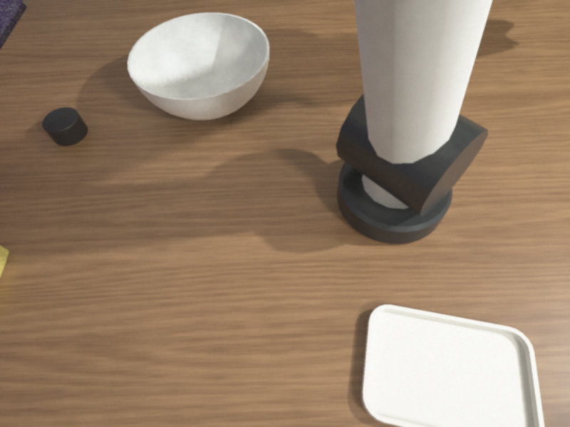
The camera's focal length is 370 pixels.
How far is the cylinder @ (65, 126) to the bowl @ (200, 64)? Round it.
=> Around 8 inches.
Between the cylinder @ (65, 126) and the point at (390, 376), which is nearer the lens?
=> The point at (390, 376).
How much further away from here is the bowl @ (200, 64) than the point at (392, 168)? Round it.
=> Around 9 inches.
